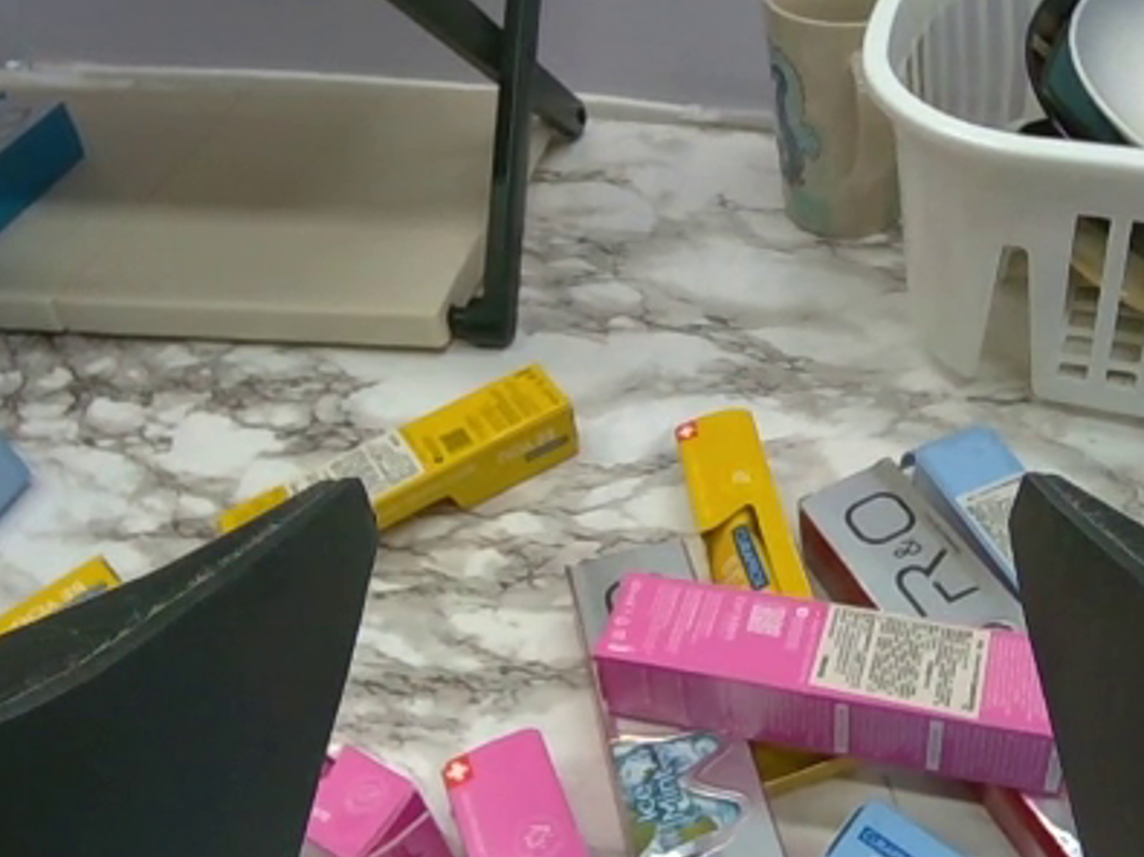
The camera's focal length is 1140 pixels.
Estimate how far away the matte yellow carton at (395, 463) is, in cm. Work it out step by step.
Physical span: about 4.0 cm
Endpoints: (382, 435), (418, 511)
Span in the image = sqrt((418 - 382)^2 + (511 - 435)^2) = 84 px
Distance = focal length * physical span / span in the image = 1140 * 4.0 / 84 = 54.3 cm
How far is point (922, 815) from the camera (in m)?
0.402
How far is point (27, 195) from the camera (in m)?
0.710
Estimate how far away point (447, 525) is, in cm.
52.4
